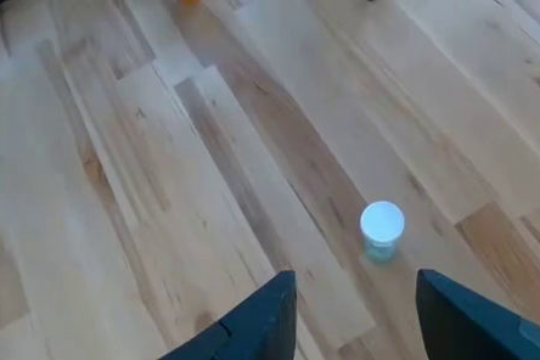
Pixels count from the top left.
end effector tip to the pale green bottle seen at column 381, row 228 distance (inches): 5.3
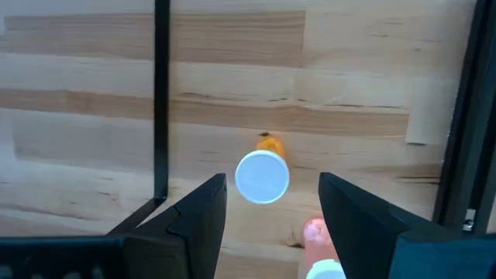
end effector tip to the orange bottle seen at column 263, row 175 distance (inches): 0.5
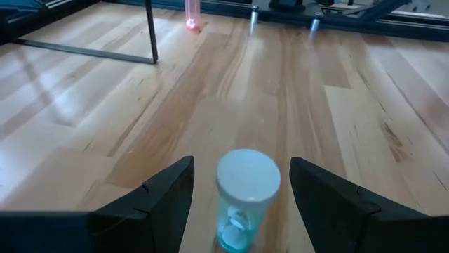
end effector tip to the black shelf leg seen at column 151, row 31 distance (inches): 8.7
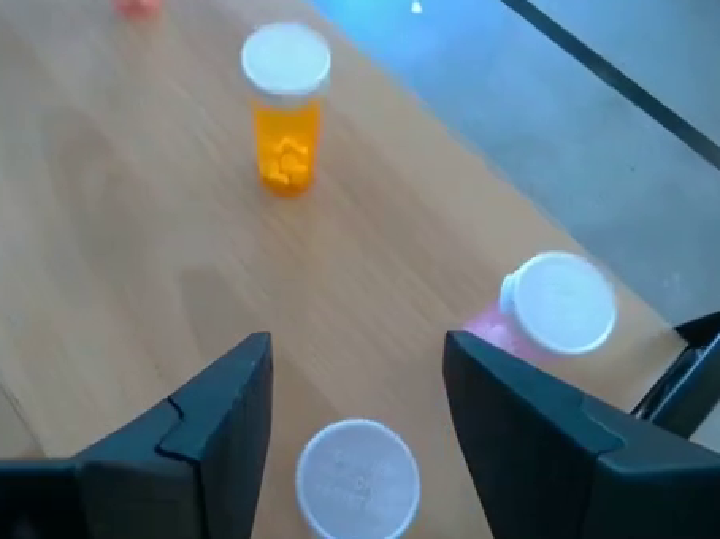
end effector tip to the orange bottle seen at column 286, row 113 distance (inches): 3.2
